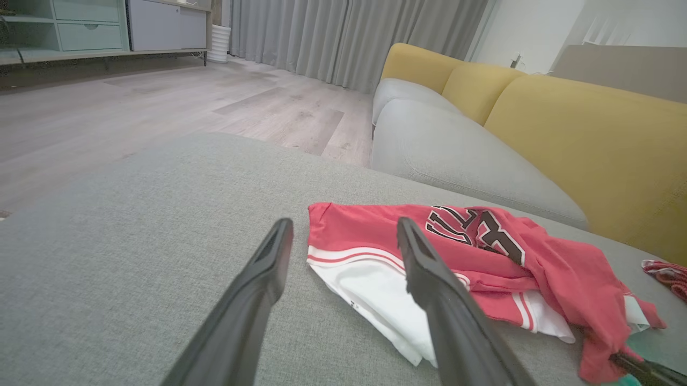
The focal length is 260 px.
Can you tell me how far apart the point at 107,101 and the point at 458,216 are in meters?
1.856

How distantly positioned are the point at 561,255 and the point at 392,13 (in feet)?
12.311

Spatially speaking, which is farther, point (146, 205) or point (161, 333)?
point (146, 205)

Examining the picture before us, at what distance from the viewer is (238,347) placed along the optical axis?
6.0 centimetres

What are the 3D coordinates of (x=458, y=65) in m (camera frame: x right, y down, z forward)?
(1.095, -1.344, 2.468)

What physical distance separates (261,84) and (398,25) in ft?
6.350

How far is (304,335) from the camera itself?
0.642 ft

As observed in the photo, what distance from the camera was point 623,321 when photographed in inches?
8.56

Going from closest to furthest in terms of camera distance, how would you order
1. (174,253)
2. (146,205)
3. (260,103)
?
1. (174,253)
2. (146,205)
3. (260,103)

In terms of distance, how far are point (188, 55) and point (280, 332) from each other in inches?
135.25

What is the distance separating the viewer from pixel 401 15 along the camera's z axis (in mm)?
3132

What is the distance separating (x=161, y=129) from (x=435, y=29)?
3300 millimetres

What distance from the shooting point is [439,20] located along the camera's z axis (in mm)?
3108

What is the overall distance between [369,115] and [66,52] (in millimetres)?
2113

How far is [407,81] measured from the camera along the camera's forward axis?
2.411 meters

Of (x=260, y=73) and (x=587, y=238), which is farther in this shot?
(x=260, y=73)

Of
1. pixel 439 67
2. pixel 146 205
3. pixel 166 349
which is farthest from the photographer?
pixel 439 67

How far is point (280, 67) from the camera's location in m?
3.566

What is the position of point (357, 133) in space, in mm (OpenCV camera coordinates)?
(101, -529, 1935)

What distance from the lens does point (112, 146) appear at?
1.038 meters

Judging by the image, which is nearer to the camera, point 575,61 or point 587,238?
point 587,238

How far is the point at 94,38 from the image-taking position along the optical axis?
4.756 feet

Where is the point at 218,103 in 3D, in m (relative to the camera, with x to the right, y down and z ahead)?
(-0.841, -0.684, 1.730)
